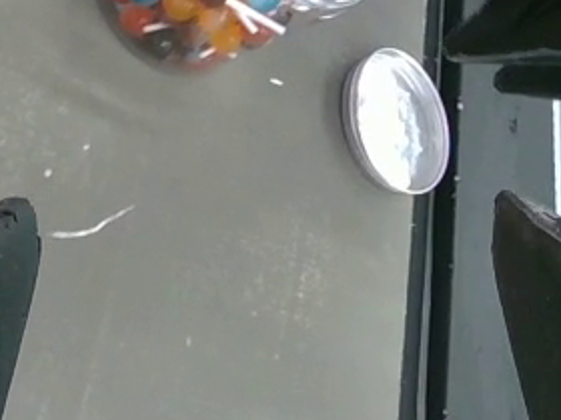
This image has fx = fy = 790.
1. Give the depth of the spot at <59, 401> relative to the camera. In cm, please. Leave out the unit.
29
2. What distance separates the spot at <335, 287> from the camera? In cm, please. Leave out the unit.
41
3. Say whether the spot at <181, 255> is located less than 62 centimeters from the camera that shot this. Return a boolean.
True
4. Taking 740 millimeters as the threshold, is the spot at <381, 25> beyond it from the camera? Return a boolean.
False
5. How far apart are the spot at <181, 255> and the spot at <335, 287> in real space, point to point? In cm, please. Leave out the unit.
10
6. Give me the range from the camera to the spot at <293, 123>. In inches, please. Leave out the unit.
16
